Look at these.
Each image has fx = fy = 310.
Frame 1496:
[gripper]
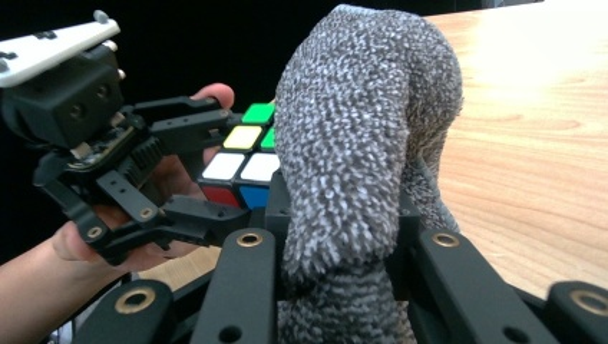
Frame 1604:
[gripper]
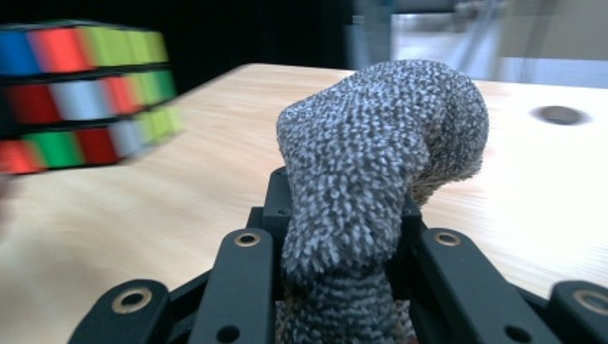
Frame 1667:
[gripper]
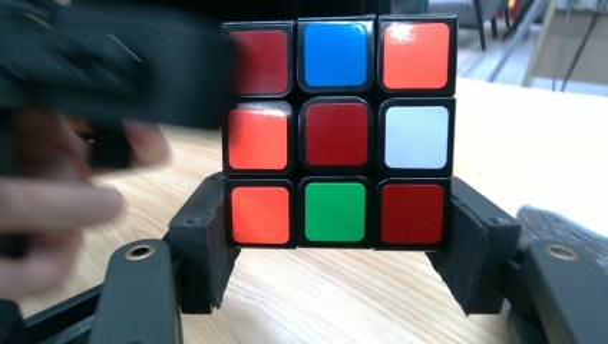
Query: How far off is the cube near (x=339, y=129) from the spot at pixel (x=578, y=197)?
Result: 27.4 cm
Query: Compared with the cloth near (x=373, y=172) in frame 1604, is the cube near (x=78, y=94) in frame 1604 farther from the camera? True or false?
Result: true
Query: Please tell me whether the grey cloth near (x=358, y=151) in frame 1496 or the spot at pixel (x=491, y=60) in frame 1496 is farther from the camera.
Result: the spot at pixel (x=491, y=60) in frame 1496
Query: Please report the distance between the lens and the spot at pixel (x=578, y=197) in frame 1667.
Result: 24.7 cm
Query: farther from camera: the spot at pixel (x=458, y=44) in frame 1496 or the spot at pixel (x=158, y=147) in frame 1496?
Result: the spot at pixel (x=458, y=44) in frame 1496
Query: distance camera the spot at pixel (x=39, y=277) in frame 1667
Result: 11.7 cm
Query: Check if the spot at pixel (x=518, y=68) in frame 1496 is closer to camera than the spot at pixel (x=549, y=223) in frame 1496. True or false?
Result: false
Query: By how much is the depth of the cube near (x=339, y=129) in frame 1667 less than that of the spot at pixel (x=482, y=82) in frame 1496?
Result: 26.7 cm
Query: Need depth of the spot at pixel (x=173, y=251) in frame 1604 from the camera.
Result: 26.4 cm
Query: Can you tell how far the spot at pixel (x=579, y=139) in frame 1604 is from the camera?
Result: 30.2 cm
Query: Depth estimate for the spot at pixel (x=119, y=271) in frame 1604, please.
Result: 25.5 cm
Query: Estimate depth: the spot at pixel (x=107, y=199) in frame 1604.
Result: 34.3 cm
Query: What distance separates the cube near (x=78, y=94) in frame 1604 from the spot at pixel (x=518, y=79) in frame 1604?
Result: 162.1 cm
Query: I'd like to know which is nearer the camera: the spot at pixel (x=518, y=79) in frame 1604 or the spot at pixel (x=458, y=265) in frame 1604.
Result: the spot at pixel (x=458, y=265) in frame 1604
